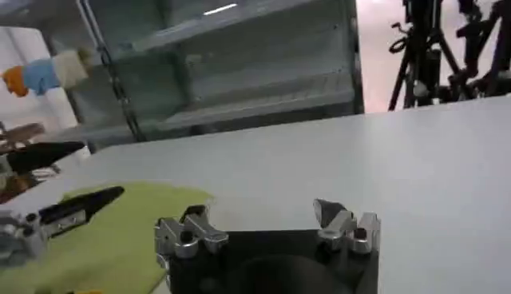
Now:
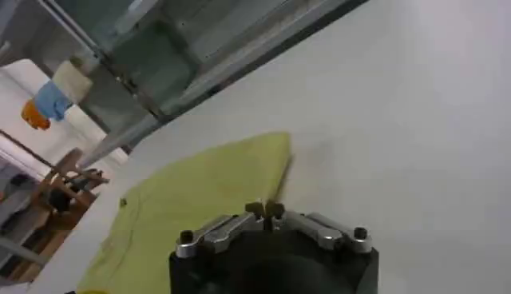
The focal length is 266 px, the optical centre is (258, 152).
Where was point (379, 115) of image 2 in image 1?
[278, 206]
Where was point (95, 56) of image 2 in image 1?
[101, 57]
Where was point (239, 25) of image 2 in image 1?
[239, 83]
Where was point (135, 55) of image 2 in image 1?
[138, 71]
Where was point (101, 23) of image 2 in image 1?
[121, 35]
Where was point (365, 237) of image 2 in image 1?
on the gripper
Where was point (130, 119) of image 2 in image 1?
[107, 120]
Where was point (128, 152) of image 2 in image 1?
[92, 152]
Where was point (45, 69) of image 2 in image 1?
[50, 46]
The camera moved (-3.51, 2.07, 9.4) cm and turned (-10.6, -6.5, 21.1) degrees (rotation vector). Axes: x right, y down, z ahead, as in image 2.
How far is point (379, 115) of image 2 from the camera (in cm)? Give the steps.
In image 1: (278, 206)
Lens distortion: small
With the camera's turn undone = (278, 206) rotated by (10.6, 6.5, -21.1) degrees = (317, 141)
Shift in x = 317 - 379 = -62 px
Pixels from centre = 317 - 258 = 59 px
Depth = (focal length * move right - pixels from centre * move ahead) / shift = (266 * (-3.51) - 59 * 9.4) / (-62) = (-933.66 - 554.6) / (-62) = -1488.26 / (-62) = 24.0 cm
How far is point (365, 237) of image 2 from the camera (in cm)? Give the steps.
In image 1: it moves with the camera, so can't triangulate
Depth by eye ≈ 13.0 cm
